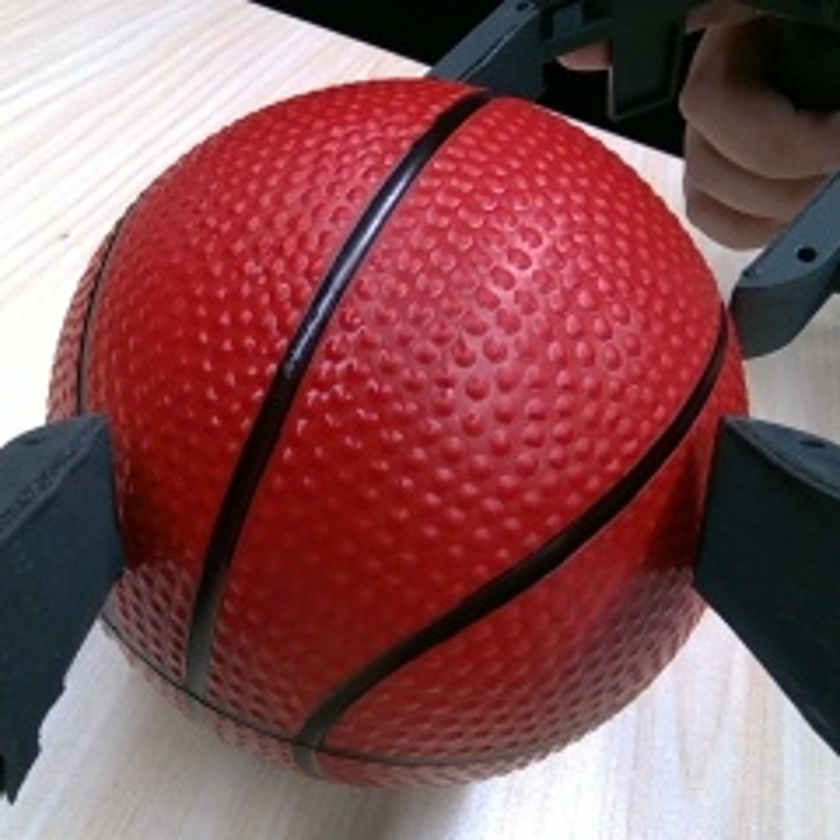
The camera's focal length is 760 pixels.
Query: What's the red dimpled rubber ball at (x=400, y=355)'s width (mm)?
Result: Around 80mm.
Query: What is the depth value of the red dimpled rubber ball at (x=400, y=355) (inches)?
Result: Around 3.2in.
